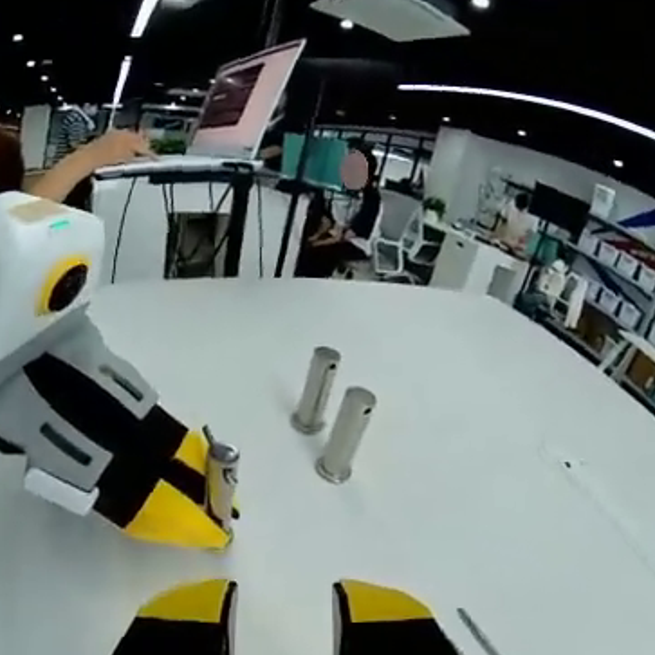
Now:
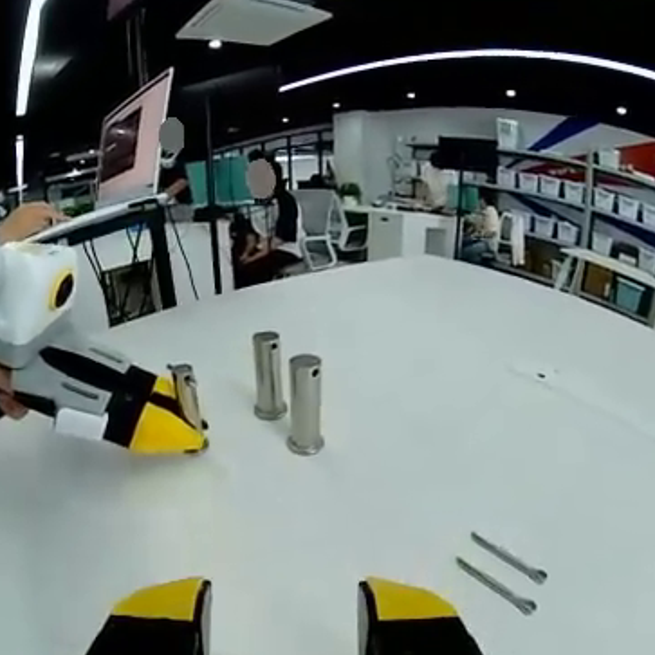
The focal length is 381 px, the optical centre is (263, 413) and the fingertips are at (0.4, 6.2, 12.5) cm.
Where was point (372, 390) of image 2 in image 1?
[409, 431]
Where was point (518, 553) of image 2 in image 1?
[492, 639]
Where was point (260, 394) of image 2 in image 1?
[303, 405]
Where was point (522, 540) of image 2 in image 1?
[500, 623]
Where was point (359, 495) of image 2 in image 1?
[371, 539]
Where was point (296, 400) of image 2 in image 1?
[339, 428]
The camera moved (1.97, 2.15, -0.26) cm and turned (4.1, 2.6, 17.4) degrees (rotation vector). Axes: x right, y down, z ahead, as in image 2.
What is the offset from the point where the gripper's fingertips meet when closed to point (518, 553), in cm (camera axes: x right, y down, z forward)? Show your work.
Same point in image 1: (492, 639)
Lens distortion: too large to triangulate
Estimated depth: about 17.0 cm
Right of the camera: about 14.5 cm
Down from the camera: about 7.9 cm
From the fingertips = (right, down, depth) - fingertips = (14.5, 7.9, 17.0) - (0.4, 6.2, 12.5) = (14.1, 1.7, 4.5) cm
Between the fingers? no
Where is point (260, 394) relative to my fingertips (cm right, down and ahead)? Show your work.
Same point in image 1: (303, 405)
Lens distortion: small
With the camera's turn undone = (303, 405) rotated by (-4.1, -2.6, -17.4) degrees = (286, 423)
Shift in y = 423 - 394 = 29 px
Pixels from centre = 423 - 413 = 10 px
Depth = (focal length * move down - pixels from centre * move ahead) / shift = (381 * 2.15 - 10 * (-0.26)) / 29 = (819.15 - (-2.6)) / 29 = 821.75 / 29 = 28.3 cm
Right of the camera = (x - centre x) * depth / focal length = (260 - 263) * 28.3 / 381 = -0.2 cm
Down from the camera = (y - centre y) * depth / focal length = (394 - 413) * 28.3 / 381 = -1.4 cm
From the fingertips = (right, down, depth) - fingertips = (-0.2, -1.4, 28.3) - (0.4, 6.2, 12.5) = (-0.6, -7.6, 15.8) cm
Between the fingers? no
